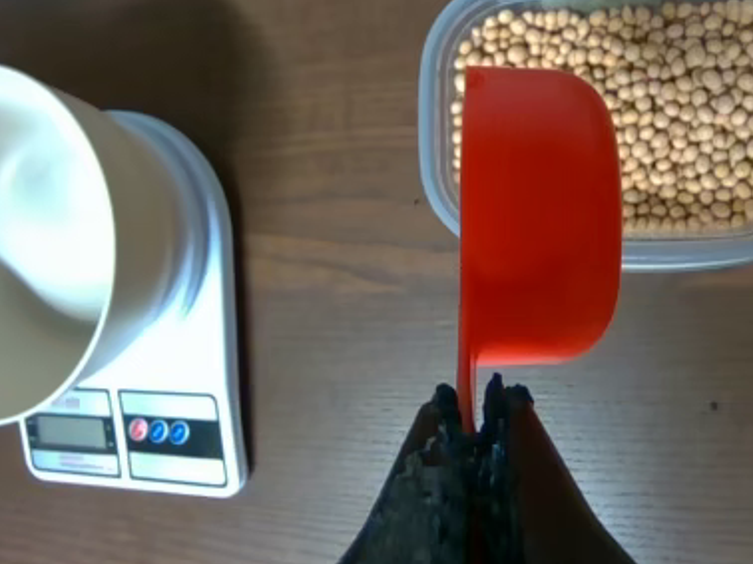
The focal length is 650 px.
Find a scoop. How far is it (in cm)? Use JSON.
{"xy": [538, 154], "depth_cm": 10.4}
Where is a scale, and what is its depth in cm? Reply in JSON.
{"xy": [140, 433], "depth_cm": 37.2}
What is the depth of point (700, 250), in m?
0.245
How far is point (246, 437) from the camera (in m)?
0.374
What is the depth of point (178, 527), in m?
0.387
